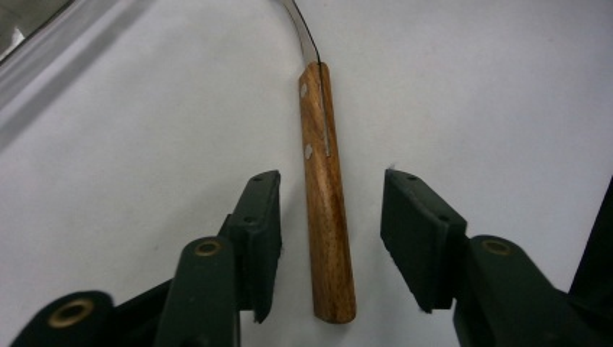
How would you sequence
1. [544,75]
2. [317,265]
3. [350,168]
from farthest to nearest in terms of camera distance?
[544,75]
[350,168]
[317,265]

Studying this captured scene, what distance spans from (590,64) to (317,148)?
0.490 feet

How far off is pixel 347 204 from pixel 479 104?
7.9 cm

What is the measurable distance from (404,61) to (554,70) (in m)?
0.076

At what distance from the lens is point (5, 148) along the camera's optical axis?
0.121m

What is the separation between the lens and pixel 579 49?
157 mm

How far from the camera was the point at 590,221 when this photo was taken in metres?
0.133

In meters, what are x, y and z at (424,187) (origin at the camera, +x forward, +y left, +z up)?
(0.086, -0.032, -0.004)

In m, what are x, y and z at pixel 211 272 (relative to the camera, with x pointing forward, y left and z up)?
(0.059, 0.018, -0.019)

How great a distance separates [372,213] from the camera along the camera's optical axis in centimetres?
12.7

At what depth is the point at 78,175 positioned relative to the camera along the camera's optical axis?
12.1 centimetres

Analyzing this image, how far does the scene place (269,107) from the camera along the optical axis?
135 mm

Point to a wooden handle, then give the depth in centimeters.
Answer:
(326,210), 11.0 centimeters

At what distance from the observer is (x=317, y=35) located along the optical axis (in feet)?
0.479

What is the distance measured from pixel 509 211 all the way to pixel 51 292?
0.587 ft

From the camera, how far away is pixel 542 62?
15.3 centimetres

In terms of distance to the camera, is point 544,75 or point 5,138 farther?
point 544,75
